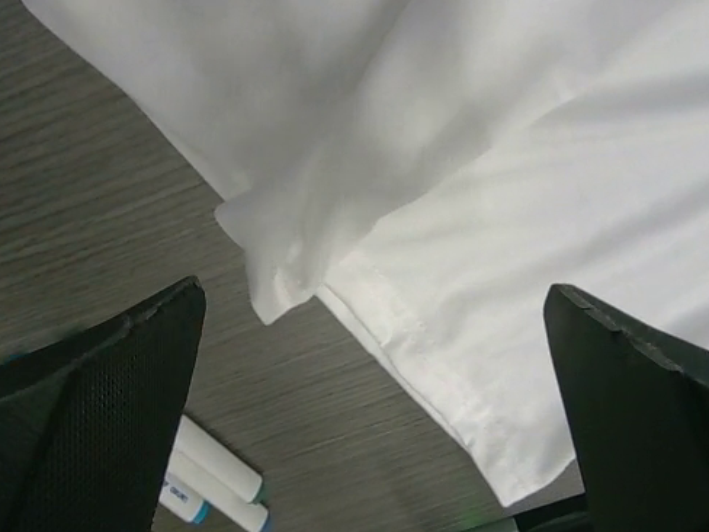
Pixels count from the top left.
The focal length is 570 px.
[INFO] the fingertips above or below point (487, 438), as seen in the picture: above
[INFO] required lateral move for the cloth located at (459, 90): right
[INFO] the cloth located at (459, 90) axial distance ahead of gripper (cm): 6.4
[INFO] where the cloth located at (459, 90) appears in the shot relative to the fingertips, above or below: above
